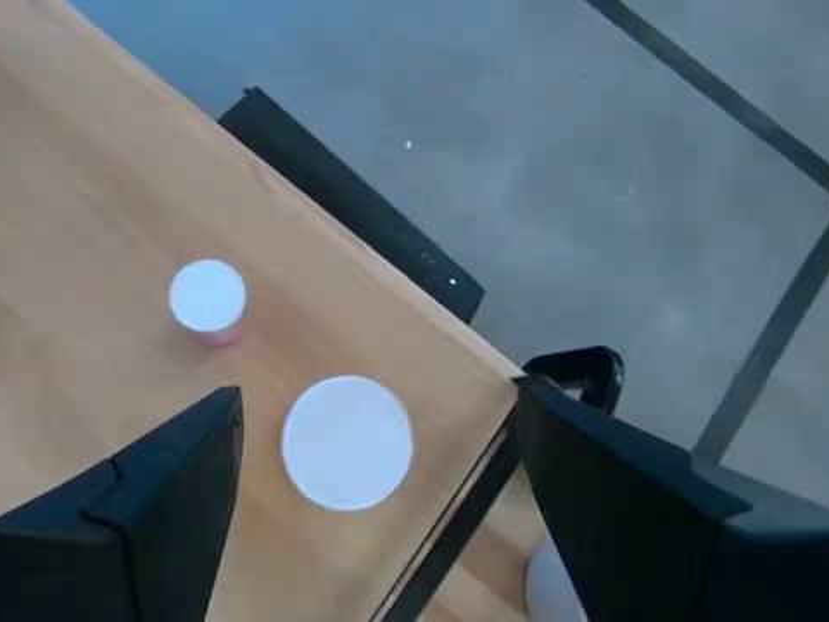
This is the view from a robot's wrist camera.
(1) Tell me how wide the white lid at (346, 431) is. Reply in plain English.
Solution: The white lid at (346, 431) has a width of 44 millimetres.
(2) What is the depth value of the white lid at (346, 431)? Reply in plain English.
Solution: Relative to the camera, the white lid at (346, 431) sits at a depth of 192 millimetres.
